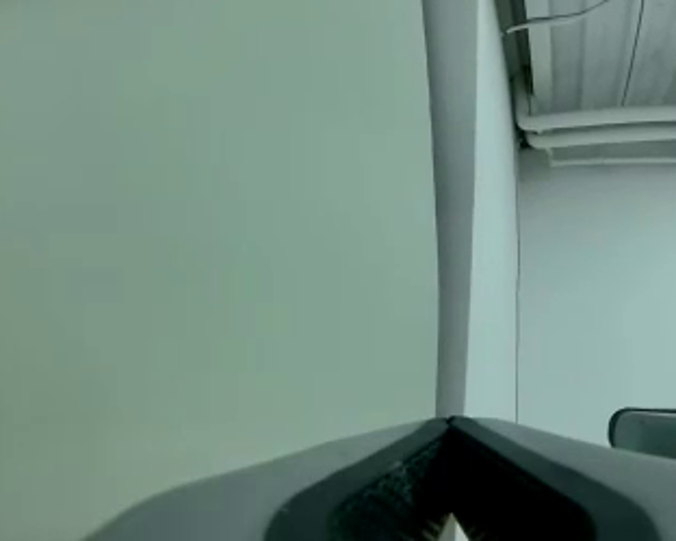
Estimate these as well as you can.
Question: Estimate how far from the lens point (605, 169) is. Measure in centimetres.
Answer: 143 centimetres

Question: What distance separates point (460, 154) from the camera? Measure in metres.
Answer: 0.41 metres

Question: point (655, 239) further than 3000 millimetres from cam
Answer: no

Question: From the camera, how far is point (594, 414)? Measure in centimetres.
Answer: 120 centimetres

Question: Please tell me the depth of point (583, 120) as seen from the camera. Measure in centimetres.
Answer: 118 centimetres

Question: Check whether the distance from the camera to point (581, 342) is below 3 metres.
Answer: yes

